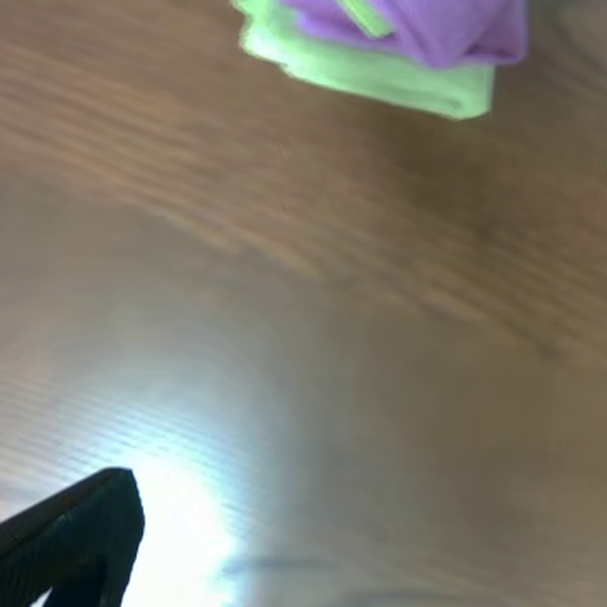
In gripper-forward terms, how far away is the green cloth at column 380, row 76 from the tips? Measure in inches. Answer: 12
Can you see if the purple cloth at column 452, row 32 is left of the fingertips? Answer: No
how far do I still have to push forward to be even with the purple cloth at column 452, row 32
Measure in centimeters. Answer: 27
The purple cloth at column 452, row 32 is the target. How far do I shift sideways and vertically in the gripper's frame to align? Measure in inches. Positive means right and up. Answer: [1, 3]
